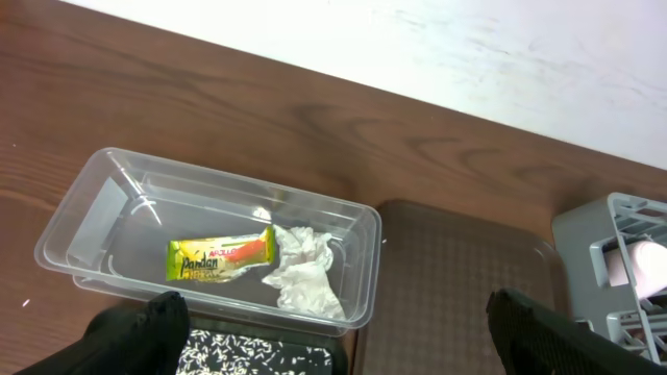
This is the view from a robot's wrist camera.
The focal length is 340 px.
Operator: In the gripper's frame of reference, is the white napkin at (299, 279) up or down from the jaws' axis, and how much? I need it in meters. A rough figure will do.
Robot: 0.20 meters down
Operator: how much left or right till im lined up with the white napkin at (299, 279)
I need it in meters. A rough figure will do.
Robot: 0.04 meters left
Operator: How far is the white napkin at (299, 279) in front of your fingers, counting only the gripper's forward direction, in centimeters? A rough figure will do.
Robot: 24 centimeters
